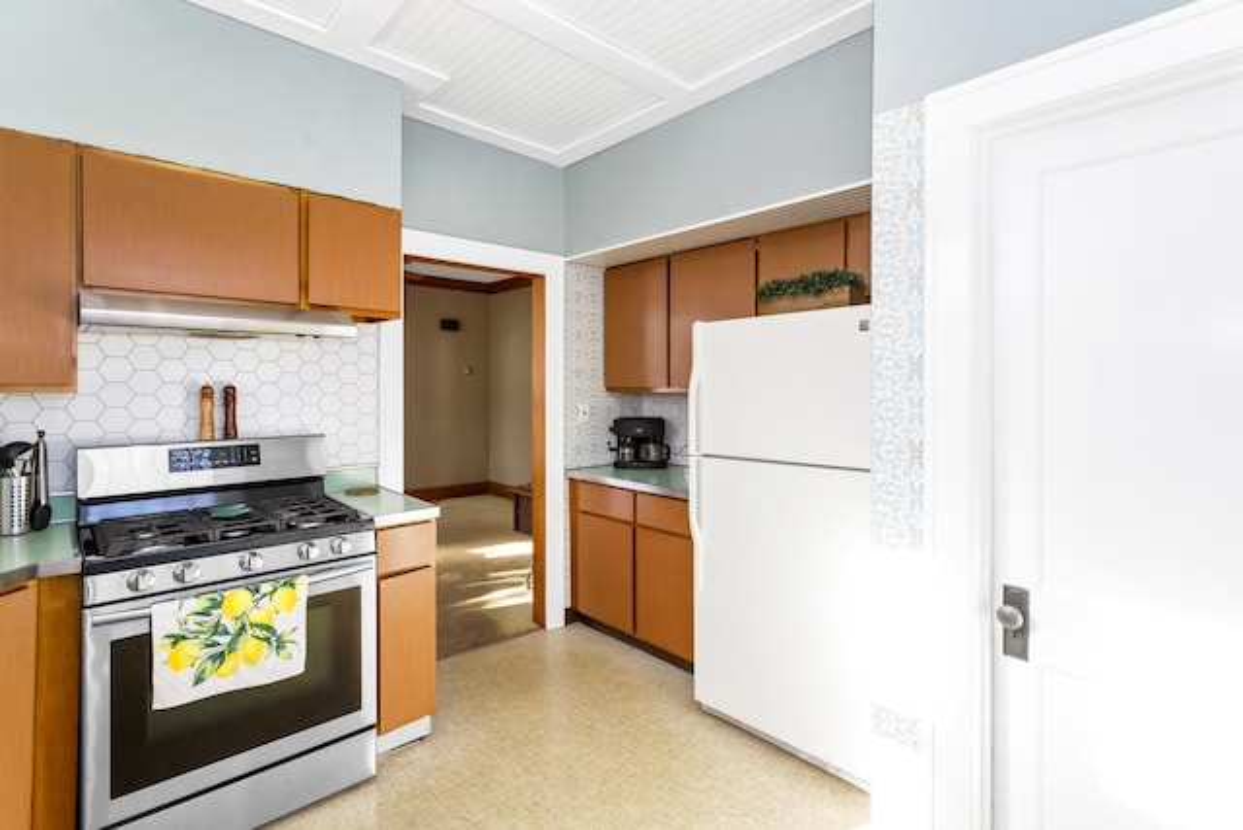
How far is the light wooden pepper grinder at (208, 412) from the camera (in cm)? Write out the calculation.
Endpoints: (207, 383), (207, 441)
Real size ≈ 22.1 cm
Size in the image = 441 − 383 = 58 px
Focal length ≈ 620 px
Distance from the camera = focal length × real size ÷ size in the image = 620 × 22.1 ÷ 58 = 236.2 cm
